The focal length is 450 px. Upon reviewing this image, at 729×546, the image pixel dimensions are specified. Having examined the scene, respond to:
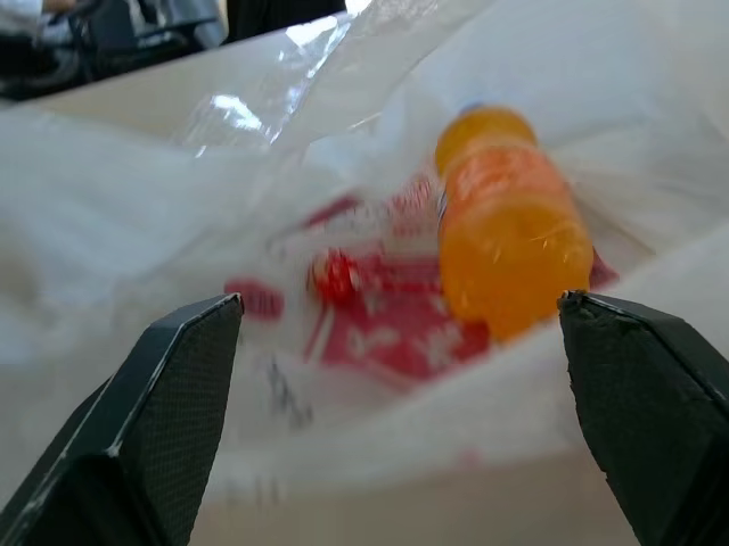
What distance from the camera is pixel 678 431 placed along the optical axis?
63 mm

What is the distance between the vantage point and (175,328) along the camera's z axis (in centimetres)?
7.5

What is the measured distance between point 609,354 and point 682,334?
0.012m

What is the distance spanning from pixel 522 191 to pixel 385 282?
8.5cm

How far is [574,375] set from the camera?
3.70 inches

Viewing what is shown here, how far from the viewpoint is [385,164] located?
281 millimetres

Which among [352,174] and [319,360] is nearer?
[319,360]

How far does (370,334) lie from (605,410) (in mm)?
134

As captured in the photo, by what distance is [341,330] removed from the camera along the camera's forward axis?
214 mm

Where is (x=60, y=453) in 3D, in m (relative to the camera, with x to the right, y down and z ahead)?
(-0.038, 0.023, 0.057)

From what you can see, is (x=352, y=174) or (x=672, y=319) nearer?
(x=672, y=319)

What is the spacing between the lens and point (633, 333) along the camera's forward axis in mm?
74

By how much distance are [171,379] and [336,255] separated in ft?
0.582

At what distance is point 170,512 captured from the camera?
6.4 cm

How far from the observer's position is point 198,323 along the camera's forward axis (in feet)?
0.258

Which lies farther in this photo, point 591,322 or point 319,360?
point 319,360

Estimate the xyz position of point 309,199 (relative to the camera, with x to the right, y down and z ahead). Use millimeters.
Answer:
(-29, -44, 273)

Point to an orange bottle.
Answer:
[508, 223]
